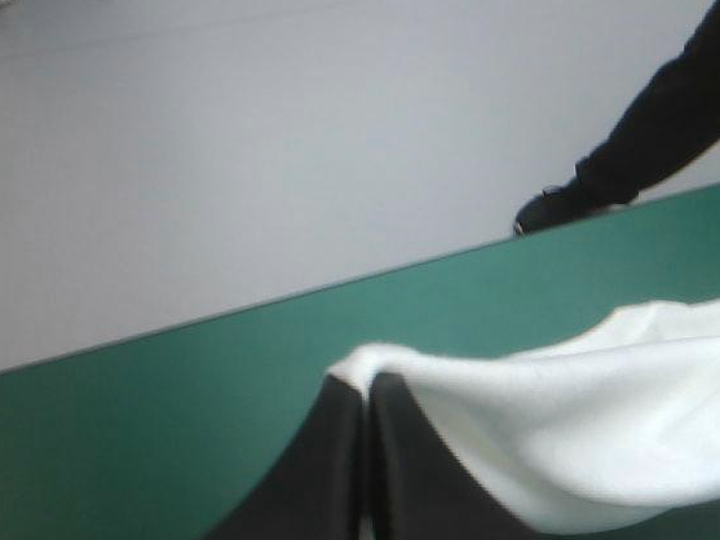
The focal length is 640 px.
Query: From this vantage point, how far off is the spot at (163, 100)?
Result: 1.82 m
Query: The spot at (107, 213) is how far from the camera?
Result: 1.56 m
Query: How far away from the viewer does the spot at (21, 84) sit?
Result: 1.85 m
Query: Estimate the distance between the camera and the spot at (551, 57).
Result: 1.98 m
Query: How far from the camera would you say the spot at (454, 491) is?
Result: 0.08 m
Query: Tell me which of the spot at (544, 76) and the spot at (449, 185) sits nearer to the lens.
Result: the spot at (449, 185)
Query: Give the 3D distance separating the spot at (454, 491) and the spot at (544, 76).
Result: 2.02 m
Query: How far is the spot at (551, 57) to the spot at (107, 213)?
Result: 1.38 m
